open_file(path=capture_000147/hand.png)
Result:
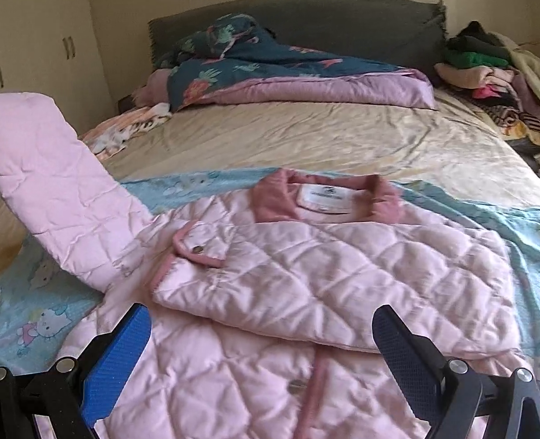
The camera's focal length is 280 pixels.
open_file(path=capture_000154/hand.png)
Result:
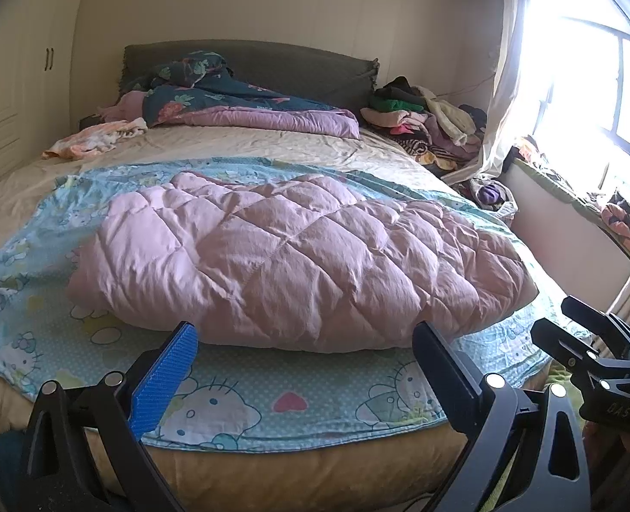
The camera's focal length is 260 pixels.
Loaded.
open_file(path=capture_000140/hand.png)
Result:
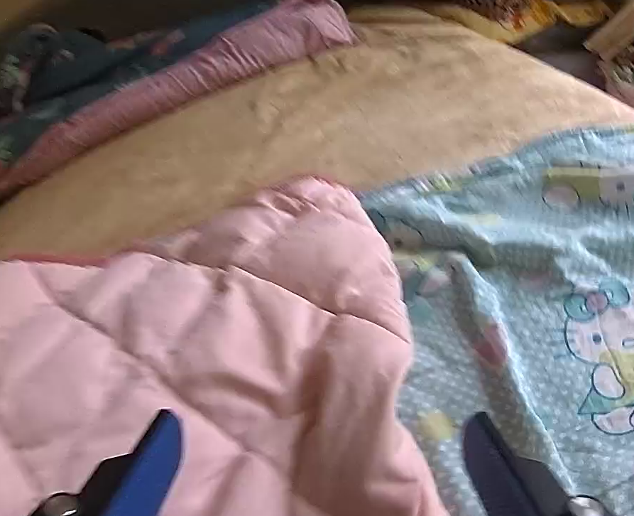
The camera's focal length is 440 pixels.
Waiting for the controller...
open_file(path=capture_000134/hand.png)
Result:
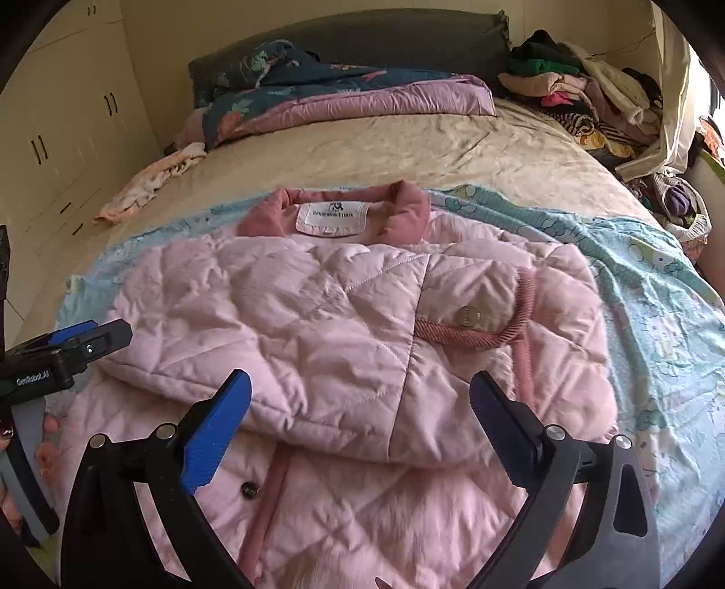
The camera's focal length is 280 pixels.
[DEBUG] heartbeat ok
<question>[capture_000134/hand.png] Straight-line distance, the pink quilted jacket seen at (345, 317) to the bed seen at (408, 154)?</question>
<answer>approx. 19.4 in</answer>
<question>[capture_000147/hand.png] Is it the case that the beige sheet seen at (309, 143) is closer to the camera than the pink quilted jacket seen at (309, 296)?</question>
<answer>no</answer>
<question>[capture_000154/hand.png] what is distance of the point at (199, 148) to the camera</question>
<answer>approx. 31.4 in</answer>
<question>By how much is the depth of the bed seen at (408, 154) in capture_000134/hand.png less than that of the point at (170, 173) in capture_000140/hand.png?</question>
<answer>3.7 in</answer>
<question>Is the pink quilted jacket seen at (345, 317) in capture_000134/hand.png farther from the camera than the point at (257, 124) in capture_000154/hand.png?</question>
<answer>no</answer>
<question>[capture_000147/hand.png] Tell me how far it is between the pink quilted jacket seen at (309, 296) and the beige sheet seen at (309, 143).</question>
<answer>approx. 20.3 in</answer>
